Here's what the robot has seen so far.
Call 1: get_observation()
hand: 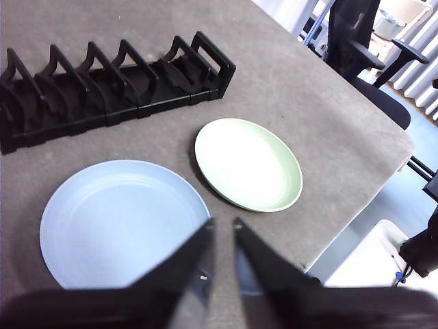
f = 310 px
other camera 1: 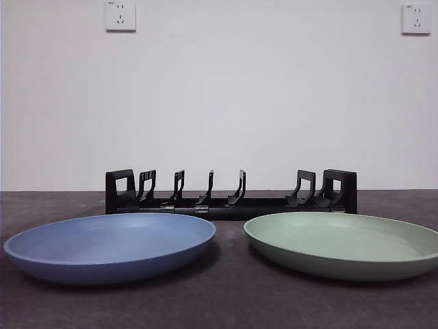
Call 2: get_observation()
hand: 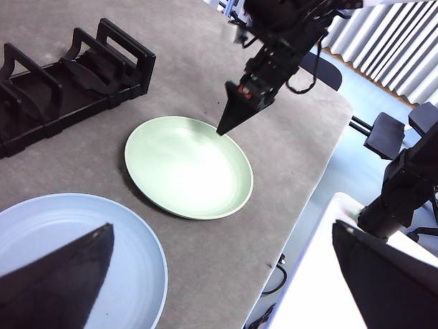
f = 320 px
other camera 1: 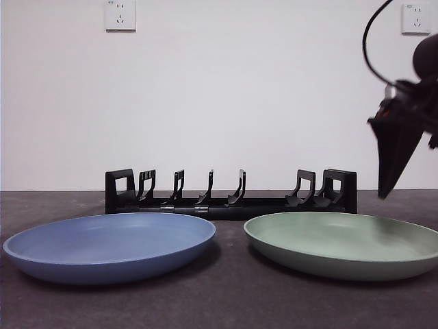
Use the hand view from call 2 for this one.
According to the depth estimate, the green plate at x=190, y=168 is 51.3 cm from the camera.
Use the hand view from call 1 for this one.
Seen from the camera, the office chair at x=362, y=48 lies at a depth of 147.3 cm.
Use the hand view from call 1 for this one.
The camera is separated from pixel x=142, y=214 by 41.9 cm.
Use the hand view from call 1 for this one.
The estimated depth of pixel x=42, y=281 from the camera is 33.2 cm.
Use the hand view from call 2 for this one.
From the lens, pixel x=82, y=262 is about 10.5 cm away.
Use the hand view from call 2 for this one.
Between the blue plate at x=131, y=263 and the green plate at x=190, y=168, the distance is 18.2 cm.
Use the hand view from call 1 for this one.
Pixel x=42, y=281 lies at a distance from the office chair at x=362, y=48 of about 157.2 cm.
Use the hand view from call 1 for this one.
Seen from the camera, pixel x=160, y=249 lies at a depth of 40.0 cm.
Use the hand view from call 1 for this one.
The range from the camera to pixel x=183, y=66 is 63.5 cm.
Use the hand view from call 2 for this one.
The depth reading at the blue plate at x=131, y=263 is 37.9 cm.
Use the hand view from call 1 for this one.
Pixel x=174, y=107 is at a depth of 57.6 cm.
